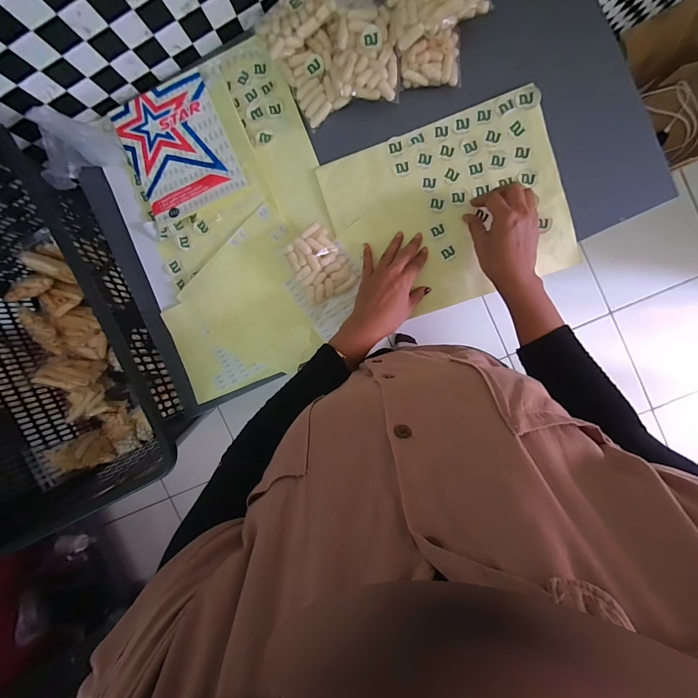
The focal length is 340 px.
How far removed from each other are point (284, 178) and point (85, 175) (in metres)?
0.332

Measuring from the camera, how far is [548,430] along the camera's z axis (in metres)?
0.237

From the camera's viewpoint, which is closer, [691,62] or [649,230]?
[691,62]

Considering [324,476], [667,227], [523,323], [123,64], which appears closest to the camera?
[324,476]

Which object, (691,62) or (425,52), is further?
(691,62)

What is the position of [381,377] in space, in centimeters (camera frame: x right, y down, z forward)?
(3.1, 2.7, 31.7)

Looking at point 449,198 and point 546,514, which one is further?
point 449,198

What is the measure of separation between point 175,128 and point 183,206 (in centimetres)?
12.0

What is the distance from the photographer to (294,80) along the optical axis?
0.494 meters

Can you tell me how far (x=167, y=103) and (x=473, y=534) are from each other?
679 mm

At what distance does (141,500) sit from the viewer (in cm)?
150.0

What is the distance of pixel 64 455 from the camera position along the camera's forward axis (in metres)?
0.674

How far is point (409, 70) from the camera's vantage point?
468 mm

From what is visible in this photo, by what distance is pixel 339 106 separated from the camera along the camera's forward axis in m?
0.489

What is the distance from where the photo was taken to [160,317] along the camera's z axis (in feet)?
1.778

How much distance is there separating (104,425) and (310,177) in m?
0.692

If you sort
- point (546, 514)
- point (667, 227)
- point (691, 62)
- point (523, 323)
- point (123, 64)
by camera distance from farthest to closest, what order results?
point (667, 227) → point (691, 62) → point (123, 64) → point (523, 323) → point (546, 514)

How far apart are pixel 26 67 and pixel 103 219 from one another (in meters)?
0.193

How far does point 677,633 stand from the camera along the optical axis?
0.467 ft

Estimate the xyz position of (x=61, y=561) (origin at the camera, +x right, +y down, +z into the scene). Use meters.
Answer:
(-1.114, 0.826, 1.309)

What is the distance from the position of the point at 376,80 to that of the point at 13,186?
0.621 m

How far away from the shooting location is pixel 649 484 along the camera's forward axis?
198 millimetres

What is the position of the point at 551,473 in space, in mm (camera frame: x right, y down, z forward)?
(124, 77, 207)
